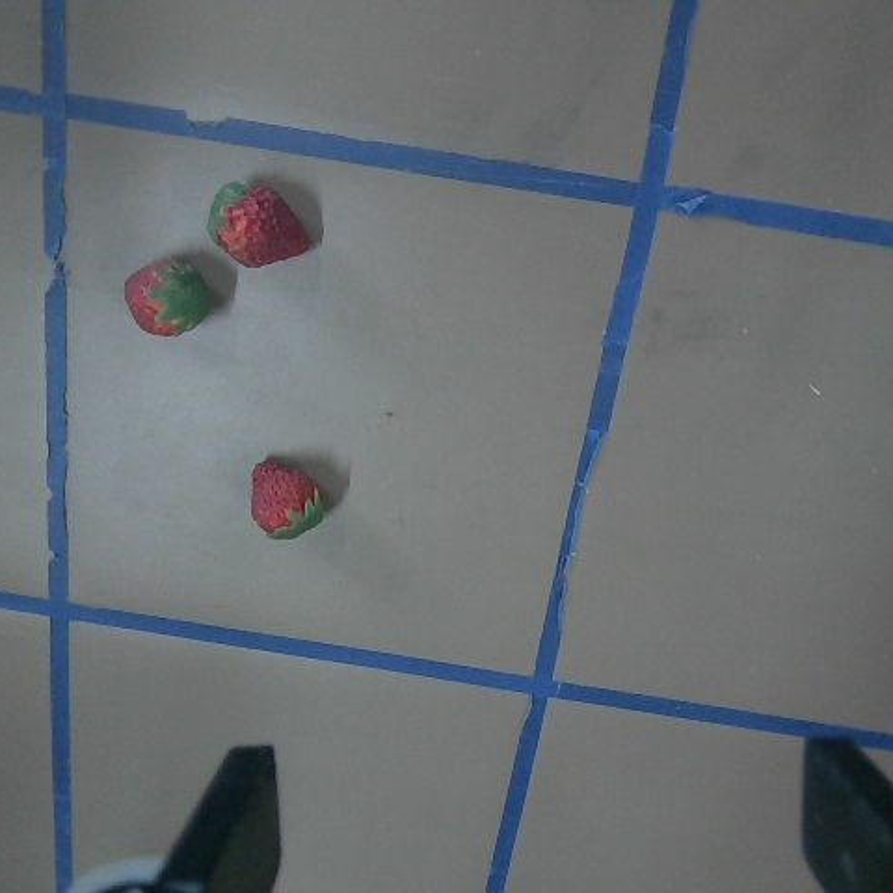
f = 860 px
fingertips → the strawberry at x=253, y=224: 24.4 centimeters.
